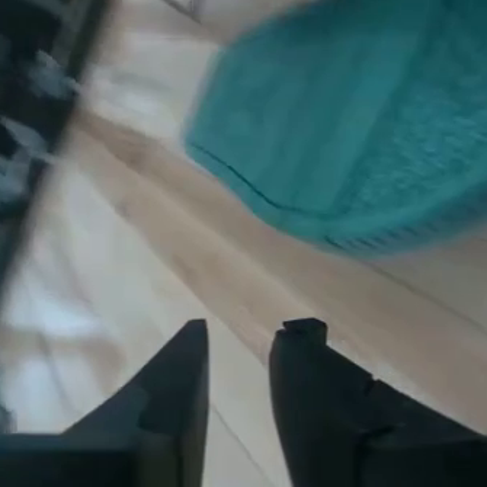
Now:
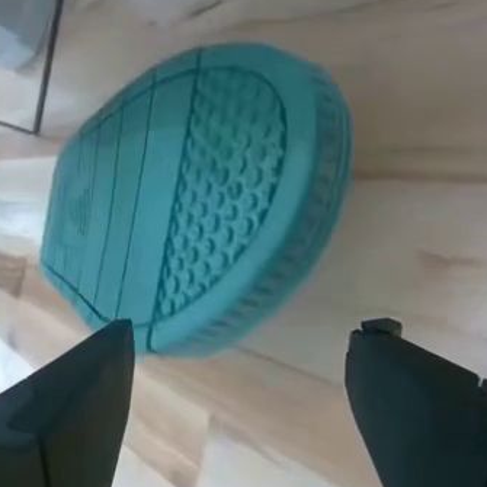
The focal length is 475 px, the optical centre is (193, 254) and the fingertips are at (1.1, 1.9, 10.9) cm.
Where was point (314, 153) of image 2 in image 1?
out of view
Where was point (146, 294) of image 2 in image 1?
[329, 188]
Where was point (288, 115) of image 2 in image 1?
out of view
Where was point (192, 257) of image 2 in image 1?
[396, 162]
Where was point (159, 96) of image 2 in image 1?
[395, 0]
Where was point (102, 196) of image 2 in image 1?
[287, 90]
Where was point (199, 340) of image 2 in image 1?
[380, 240]
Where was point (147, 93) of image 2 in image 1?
out of view
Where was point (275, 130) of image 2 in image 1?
out of view
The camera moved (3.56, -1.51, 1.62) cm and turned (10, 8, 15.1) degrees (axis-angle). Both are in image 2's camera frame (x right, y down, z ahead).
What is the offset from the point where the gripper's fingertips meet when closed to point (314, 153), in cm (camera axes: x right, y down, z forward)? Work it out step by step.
Same point in image 1: out of view, so can't triangulate
Depth ≈ 11.6 cm
Right of the camera = (x − centre x) × depth ÷ focal length = (314 − 193) × 11.6 ÷ 475 = 3.0 cm
Down from the camera = (y − centre y) × depth ÷ focal length = (153 − 254) × 11.6 ÷ 475 = -2.5 cm
Offset = (right, down, depth) − fingertips = (3.0, -2.5, 11.6) − (1.1, 1.9, 10.9) = (1.9, -4.4, 0.7) cm
Is that point where the fingertips would close? no
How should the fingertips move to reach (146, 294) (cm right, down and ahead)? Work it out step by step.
Same point in image 1: (329, 188)
Lens distortion: small
With the camera's turn undone = (329, 188) rotated by (-10, -8, -15.1) degrees = (249, 248)
Parallax in x = 249 − 146 = 103 px
Pixels from centre = 249 − 193 = 56 px
Depth = (focal length × move right − pixels from centre × move ahead) ÷ parallax = (475 × 3.56 − 56 × 1.62) ÷ 103 = (1691 − 90.72) ÷ 103 = 1600.28 ÷ 103 = 15.5 cm
Right of the camera = (x − centre x) × depth ÷ focal length = (146 − 193) × 15.5 ÷ 475 = -1.5 cm
Down from the camera = (y − centre y) × depth ÷ focal length = (294 − 254) × 15.5 ÷ 475 = 1.3 cm
Offset = (right, down, depth) − fingertips = (-1.5, 1.3, 15.5) − (1.1, 1.9, 10.9) = (-2.6, -0.6, 4.6) cm
Is that point where the fingertips would close? no
